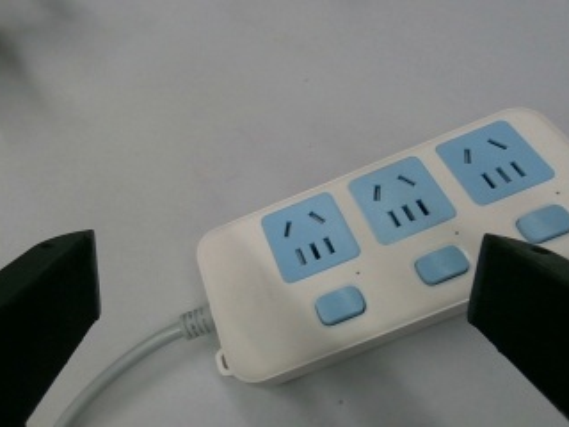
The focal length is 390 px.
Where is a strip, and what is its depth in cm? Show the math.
Position in the image: (400, 241)
Edges: (306, 190), (369, 345)
Span in the image = sqrt((369 - 306)^2 + (345 - 190)^2) = 167 px
Physical span ≈ 7.0 cm
Distance from the camera = focal length * physical span / span in the image = 390 * 7.0 / 167 = 16.3 cm
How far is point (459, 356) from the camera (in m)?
0.158
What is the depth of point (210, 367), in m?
0.181
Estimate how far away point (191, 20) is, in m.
0.307
